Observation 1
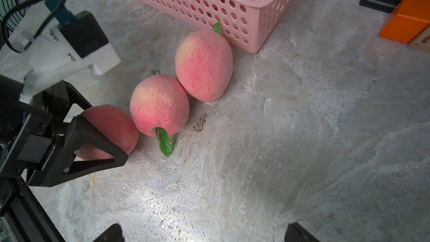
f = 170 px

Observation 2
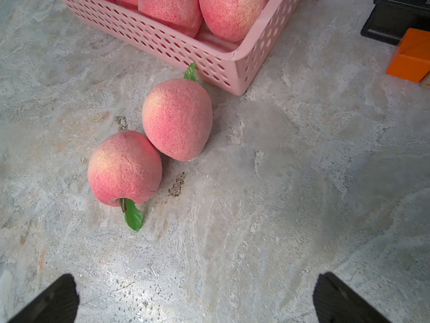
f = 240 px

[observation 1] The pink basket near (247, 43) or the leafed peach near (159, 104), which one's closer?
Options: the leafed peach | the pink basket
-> the leafed peach
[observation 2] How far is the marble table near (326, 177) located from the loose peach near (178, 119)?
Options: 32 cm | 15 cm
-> 15 cm
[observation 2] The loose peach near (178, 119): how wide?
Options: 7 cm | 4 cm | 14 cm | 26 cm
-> 7 cm
